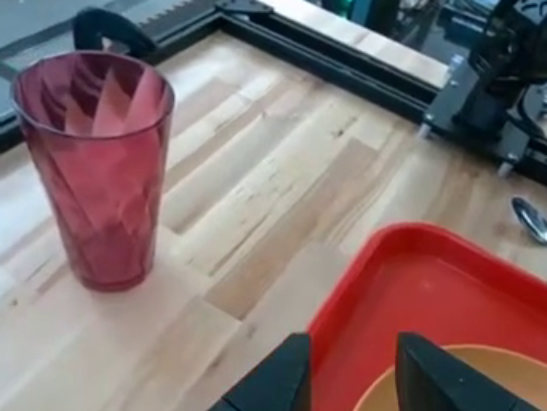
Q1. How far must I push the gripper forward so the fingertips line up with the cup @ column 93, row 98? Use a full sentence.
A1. The approach depth from the fingertips to the cup @ column 93, row 98 is about 26.2 centimetres.

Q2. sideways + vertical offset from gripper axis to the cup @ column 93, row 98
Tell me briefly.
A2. It's 15.6 centimetres left and 4.5 centimetres up.

